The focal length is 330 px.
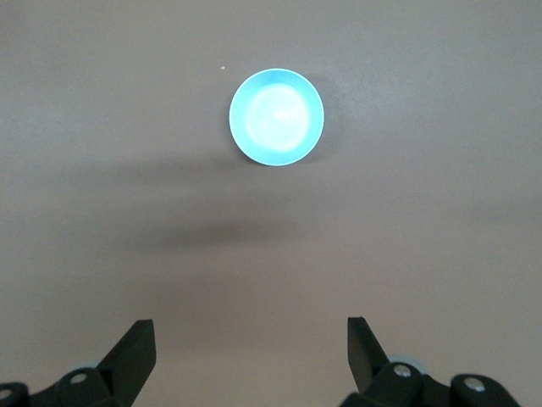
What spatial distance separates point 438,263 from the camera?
0.489 m

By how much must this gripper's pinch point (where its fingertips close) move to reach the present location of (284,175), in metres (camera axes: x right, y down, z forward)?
(0.027, -0.102, 0.307)

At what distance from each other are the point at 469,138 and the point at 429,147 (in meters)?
0.055

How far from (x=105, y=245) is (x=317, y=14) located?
0.450m

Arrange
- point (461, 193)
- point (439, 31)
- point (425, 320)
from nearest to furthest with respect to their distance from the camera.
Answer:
1. point (439, 31)
2. point (461, 193)
3. point (425, 320)

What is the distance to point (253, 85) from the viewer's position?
434mm

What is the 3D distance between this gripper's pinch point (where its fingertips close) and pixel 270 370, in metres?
0.428

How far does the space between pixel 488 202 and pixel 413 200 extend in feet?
0.348

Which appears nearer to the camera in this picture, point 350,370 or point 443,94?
point 443,94

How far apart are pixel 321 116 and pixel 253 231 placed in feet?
0.627

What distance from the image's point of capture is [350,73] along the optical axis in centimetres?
43.7

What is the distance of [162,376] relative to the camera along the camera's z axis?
543 mm

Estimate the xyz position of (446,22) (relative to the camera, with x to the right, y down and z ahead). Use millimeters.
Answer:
(224, -235, 419)

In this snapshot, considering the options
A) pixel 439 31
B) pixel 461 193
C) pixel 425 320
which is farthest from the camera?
pixel 425 320

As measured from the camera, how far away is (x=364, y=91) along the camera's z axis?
44.2cm

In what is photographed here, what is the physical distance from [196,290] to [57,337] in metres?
0.252

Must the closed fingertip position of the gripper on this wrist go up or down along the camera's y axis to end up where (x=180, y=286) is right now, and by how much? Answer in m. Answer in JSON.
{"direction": "down", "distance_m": 0.067}

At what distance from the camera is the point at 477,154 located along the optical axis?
45.2 cm

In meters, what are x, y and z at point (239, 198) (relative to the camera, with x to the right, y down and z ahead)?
(-0.050, -0.009, 0.480)

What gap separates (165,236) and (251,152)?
0.186m

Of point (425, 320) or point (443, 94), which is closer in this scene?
point (443, 94)

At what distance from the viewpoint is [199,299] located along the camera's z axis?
515mm

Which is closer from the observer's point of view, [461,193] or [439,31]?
[439,31]

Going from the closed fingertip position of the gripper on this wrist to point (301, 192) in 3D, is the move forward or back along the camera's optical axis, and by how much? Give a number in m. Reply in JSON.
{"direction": "forward", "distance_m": 0.311}

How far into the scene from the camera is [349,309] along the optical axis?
1.674 feet

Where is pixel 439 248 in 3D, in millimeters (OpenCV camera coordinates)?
(248, 65, 484)

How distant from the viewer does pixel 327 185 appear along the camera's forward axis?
471mm
